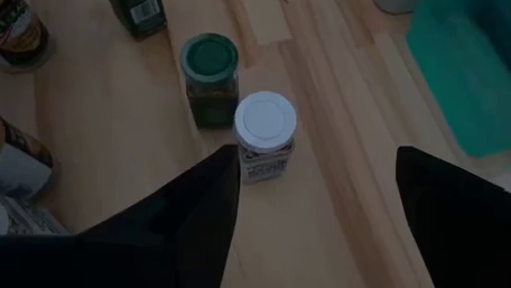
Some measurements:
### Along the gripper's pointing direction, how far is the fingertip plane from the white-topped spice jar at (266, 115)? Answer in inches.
5.8 inches

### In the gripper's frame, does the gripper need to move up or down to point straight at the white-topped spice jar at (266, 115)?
down

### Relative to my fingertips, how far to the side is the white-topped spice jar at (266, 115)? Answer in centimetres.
2.7 centimetres to the left

